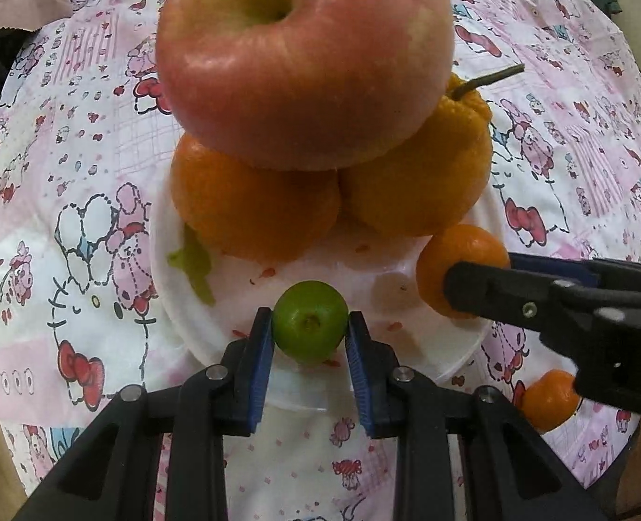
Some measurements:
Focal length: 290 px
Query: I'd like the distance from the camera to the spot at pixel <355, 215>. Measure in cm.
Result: Roughly 14.1 cm from the viewpoint.
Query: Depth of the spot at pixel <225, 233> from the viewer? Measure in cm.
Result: Estimated at 11.4 cm.
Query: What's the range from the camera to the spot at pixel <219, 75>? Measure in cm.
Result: Maybe 4.7 cm.
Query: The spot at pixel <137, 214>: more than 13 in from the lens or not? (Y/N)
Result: N
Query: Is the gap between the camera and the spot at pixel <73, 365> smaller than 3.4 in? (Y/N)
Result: N
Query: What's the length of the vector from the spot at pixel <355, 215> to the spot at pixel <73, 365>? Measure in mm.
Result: They're about 190 mm apart.
